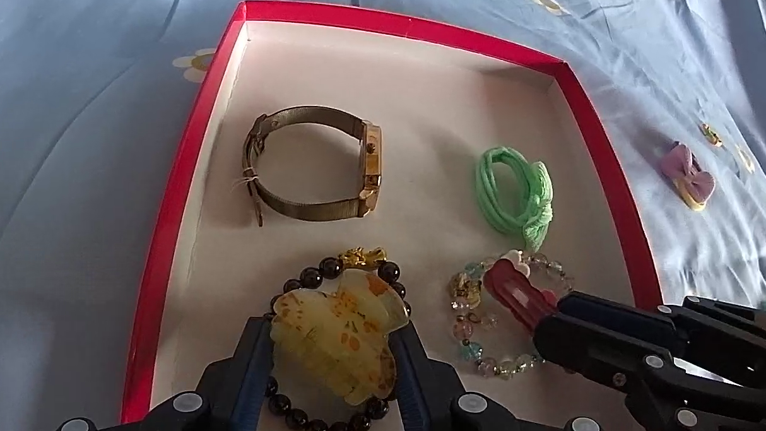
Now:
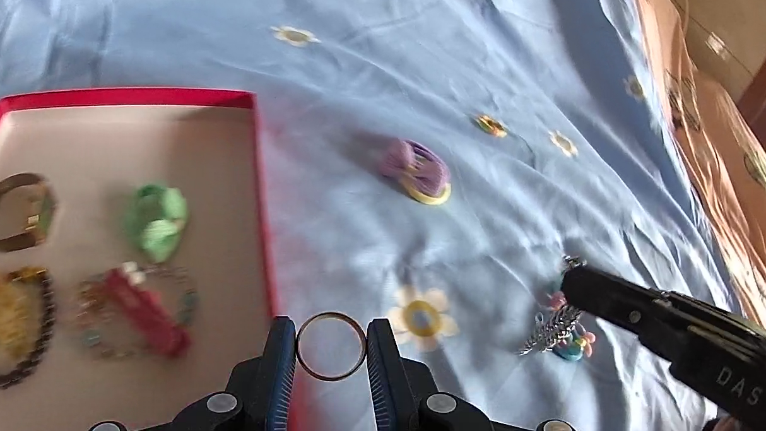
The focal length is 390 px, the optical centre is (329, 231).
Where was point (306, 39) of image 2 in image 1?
[558, 8]
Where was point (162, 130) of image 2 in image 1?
[471, 82]
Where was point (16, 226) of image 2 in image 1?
[312, 181]
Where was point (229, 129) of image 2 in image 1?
[531, 95]
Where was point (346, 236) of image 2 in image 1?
[655, 236]
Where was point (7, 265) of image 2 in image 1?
[316, 242]
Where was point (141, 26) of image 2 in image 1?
out of view
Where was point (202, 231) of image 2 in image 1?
[558, 215]
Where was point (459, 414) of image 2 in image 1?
on the gripper
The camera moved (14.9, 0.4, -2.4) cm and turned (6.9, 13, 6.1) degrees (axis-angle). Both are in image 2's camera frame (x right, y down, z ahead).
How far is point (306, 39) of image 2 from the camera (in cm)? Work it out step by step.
Match in image 1: (558, 8)
Lens distortion: too large to triangulate
Depth by eye ~ 36.6 cm
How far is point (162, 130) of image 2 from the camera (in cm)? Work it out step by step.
Match in image 1: (471, 82)
Lens distortion: too large to triangulate
Depth by eye ~ 26.0 cm
